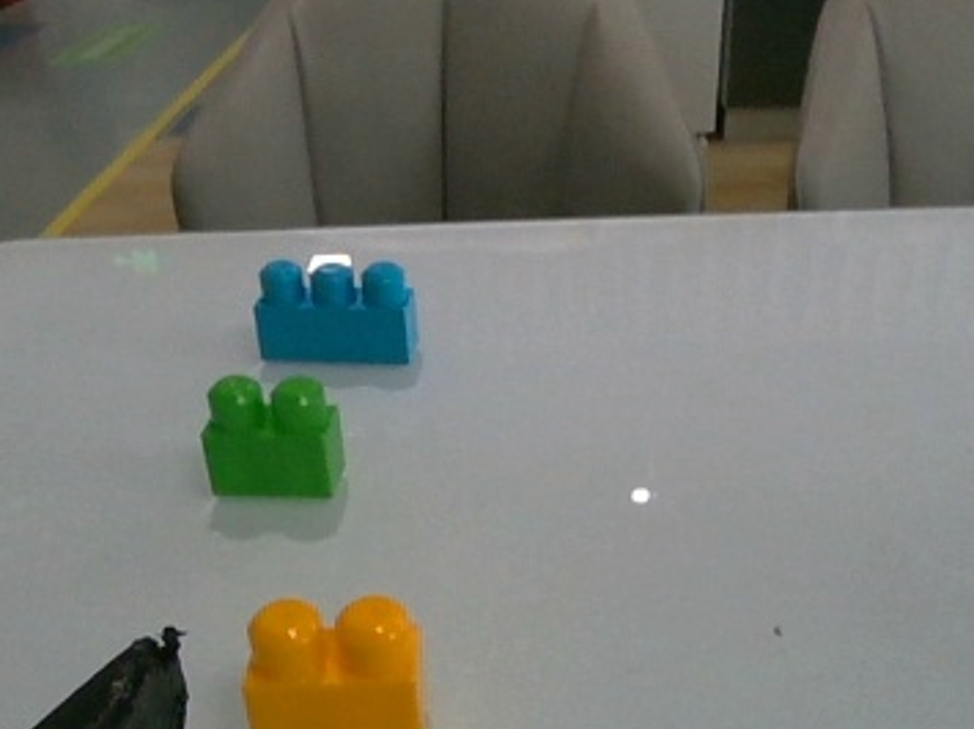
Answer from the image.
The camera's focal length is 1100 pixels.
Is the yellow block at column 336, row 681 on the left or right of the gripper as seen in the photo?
Left, I think.
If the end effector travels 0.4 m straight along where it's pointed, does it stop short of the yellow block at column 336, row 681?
no
